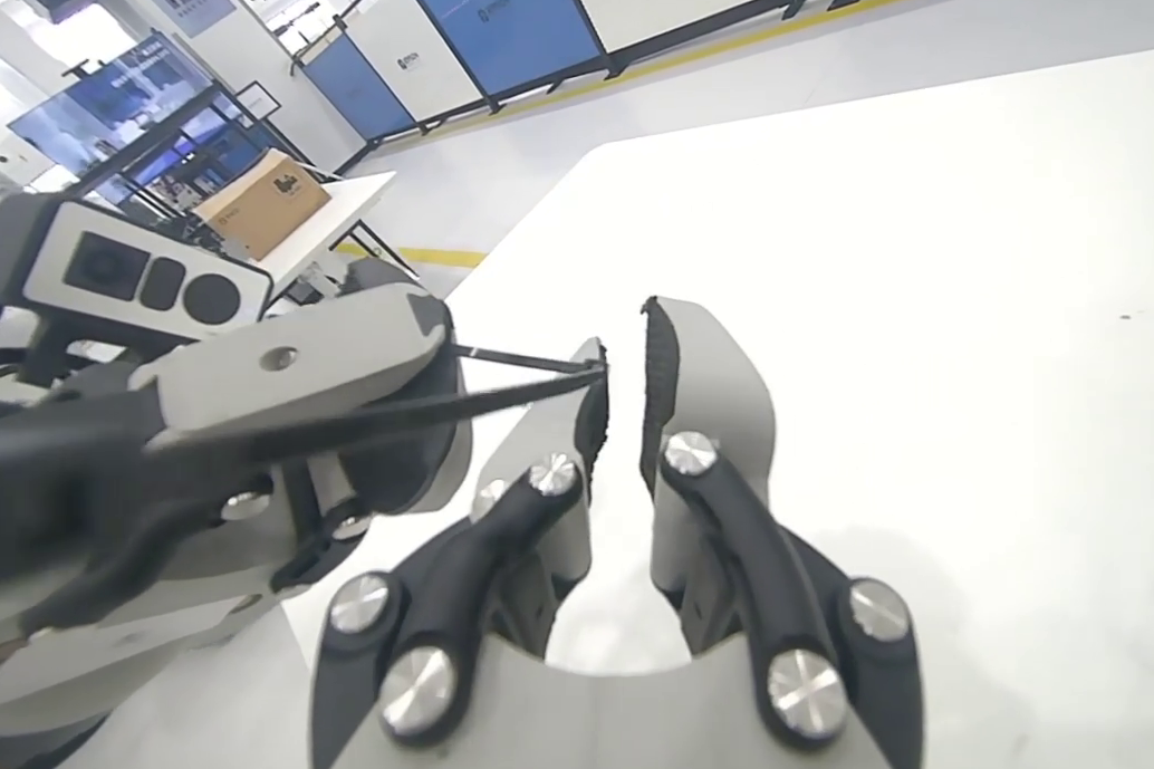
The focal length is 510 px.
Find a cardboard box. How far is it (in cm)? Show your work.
Pixel: (272, 195)
Edges: (225, 237), (304, 168)
Apparent size = √((304 − 225)² + (237 − 168)²) = 105 px
Physical size ≈ 29.0 cm
Depth = focal length × physical size / apparent size = 510 × 29.0 / 105 = 140.9 cm
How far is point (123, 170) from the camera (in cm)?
183.6
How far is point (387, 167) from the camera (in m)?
3.98
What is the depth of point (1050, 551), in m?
0.18
